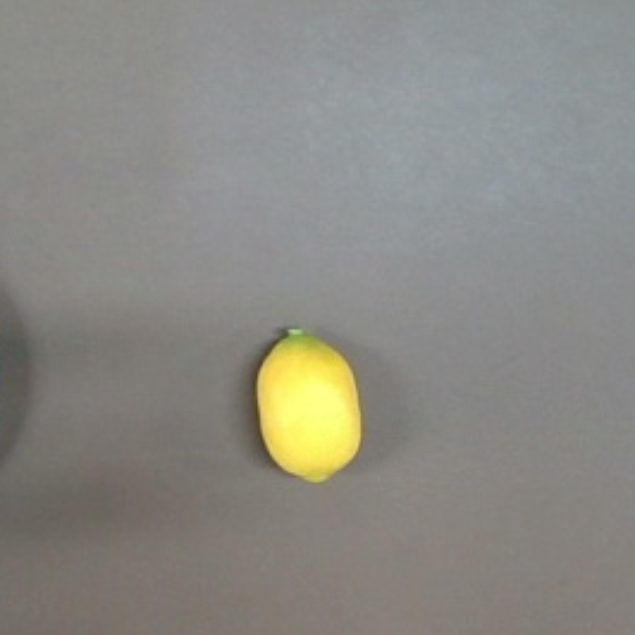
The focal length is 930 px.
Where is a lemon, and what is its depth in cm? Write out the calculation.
Position in the image: (309, 395)
Edges: (307, 333), (307, 478)
Span in the image = 478 − 333 = 145 px
True span ≈ 8.6 cm
Distance from the camera = focal length × true span / span in the image = 930 × 8.6 / 145 = 55.2 cm
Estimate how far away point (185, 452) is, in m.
0.60
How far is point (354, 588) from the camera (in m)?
0.62
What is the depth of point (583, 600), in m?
0.62
